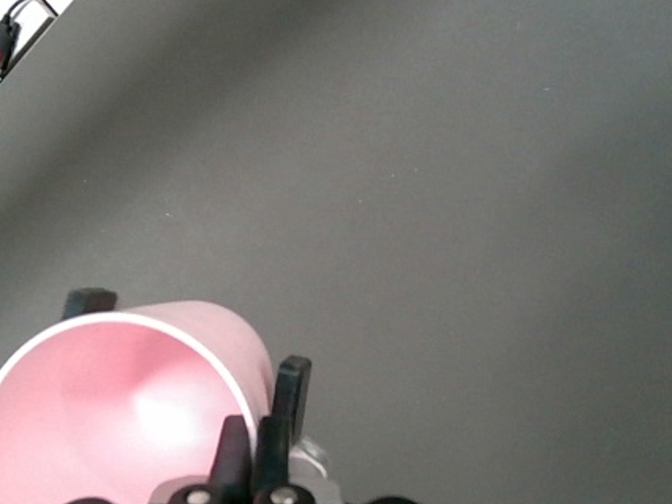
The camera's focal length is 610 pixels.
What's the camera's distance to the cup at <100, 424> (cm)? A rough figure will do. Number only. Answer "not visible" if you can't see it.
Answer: 20
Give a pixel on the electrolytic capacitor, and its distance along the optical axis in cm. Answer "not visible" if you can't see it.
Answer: not visible
